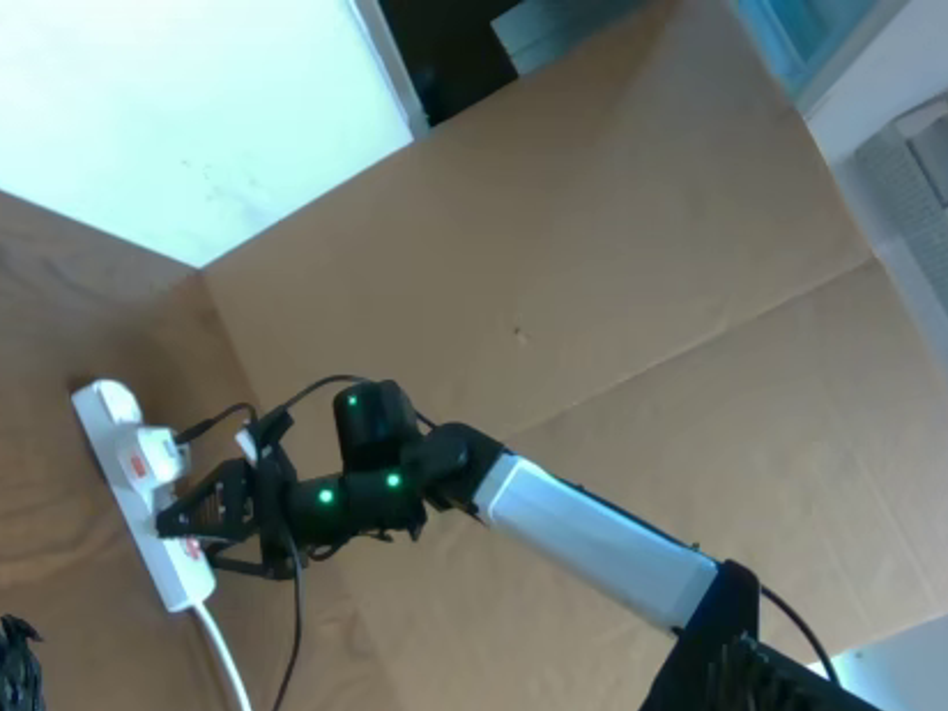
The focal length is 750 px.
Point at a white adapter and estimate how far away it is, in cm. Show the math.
Pixel: (136, 452)
Edges: (106, 379), (205, 597)
Apparent size = sqrt((205 - 106)^2 + (597 - 379)^2) = 239 px
True size ≈ 20.6 cm
Distance = focal length * true size / apparent size = 750 * 20.6 / 239 = 64.6 cm
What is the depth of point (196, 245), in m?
1.008
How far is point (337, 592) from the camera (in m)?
1.001
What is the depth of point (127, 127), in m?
0.698
